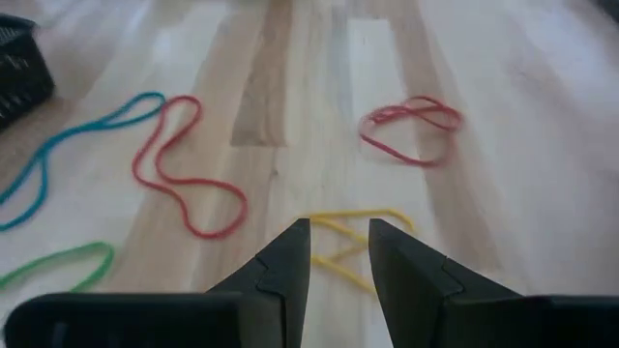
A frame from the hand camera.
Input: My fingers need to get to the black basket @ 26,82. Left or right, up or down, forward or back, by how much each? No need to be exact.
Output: I'd say 22 centimetres left, 4 centimetres up and 14 centimetres forward.
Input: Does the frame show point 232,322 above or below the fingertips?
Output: Point 232,322 appears below the fingertips in the frame.
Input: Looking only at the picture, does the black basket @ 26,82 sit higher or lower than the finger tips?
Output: In the picture, the black basket @ 26,82 appears higher than the finger tips.
